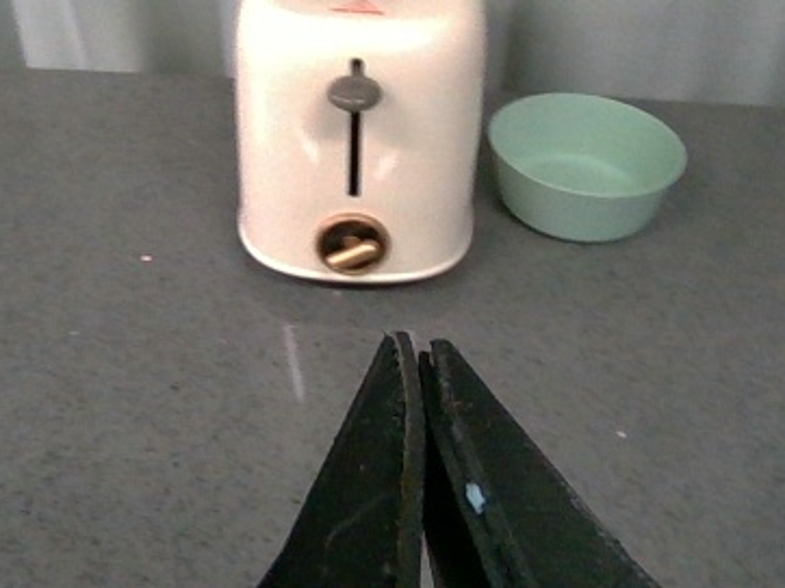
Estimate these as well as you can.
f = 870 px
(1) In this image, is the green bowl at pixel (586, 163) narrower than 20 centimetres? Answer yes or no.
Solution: Yes.
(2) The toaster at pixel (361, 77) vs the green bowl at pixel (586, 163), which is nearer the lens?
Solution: The toaster.
